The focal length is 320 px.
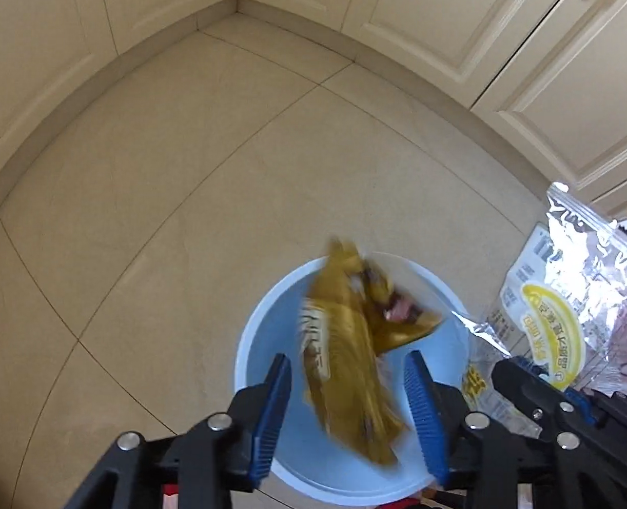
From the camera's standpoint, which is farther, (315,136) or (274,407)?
(315,136)

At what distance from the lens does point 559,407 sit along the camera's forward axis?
2.57 inches

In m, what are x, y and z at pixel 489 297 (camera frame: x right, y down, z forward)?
(0.378, 0.088, 0.601)

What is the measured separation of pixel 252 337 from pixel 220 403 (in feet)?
0.92

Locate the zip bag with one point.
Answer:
[574,293]

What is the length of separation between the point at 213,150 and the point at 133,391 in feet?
1.60

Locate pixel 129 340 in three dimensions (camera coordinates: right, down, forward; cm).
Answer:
(-32.4, 13.9, 46.8)

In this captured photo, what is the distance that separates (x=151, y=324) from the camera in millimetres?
484

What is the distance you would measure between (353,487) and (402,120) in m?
0.77

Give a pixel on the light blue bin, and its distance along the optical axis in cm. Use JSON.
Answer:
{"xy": [261, 349], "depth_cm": 28.1}

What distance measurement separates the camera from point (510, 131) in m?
0.63

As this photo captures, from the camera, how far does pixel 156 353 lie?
468 mm

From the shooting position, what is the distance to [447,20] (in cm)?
51.3

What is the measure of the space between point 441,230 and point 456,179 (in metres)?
0.16

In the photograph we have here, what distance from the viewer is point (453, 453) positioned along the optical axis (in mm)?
59

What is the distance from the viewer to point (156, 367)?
460 mm

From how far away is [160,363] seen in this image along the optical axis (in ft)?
1.52

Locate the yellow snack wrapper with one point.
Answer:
[344,365]

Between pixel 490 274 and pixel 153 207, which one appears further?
pixel 490 274

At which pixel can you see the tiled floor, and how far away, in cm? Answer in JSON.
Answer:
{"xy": [138, 226], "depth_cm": 53.9}

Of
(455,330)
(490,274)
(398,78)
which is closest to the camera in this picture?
(455,330)
